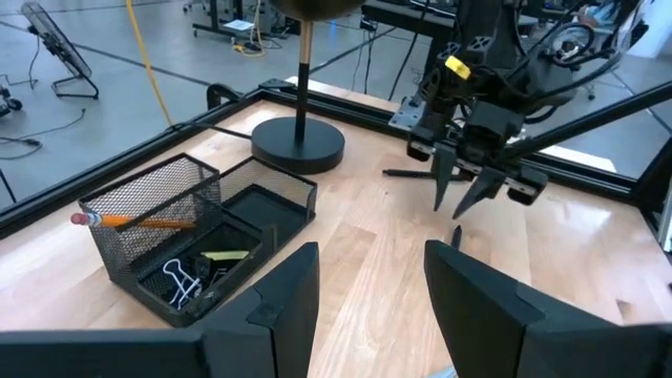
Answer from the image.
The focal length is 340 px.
Sideways distance, fingertips to the pencil at column 116, row 221?
A: left 18.0 centimeters B: right 18.0 centimeters

A

Tell me the sideways offset of the organizer at column 189, row 236 relative to the end effector.
A: right 16.5 centimeters B: left 16.5 centimeters

B

Is the binder clip at column 181, row 278 at a distance of less than 39 centimeters from the tips of the gripper fingers?
A: Yes B: No

A

What forward advance puts the fingertips level with the pencil at column 116, row 221?
A: 9.4 centimeters B: 13.6 centimeters

B

